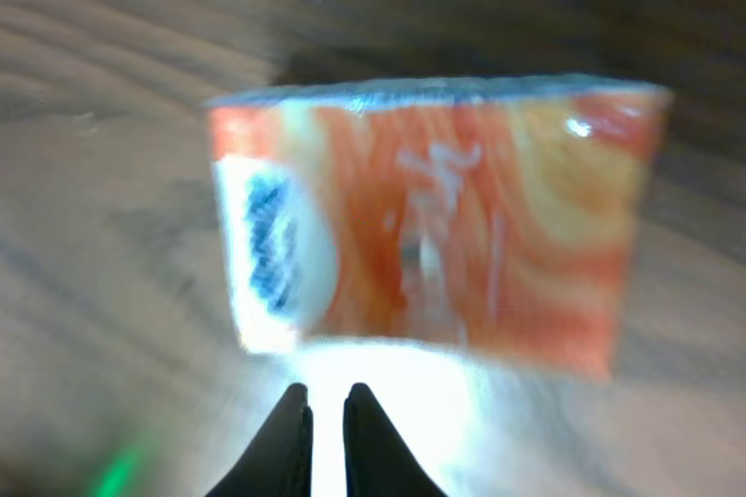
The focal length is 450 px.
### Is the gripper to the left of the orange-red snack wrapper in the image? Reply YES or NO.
YES

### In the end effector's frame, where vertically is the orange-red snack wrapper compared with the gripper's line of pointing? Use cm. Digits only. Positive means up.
+4.9

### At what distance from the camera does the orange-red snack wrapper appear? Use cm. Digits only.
6.9

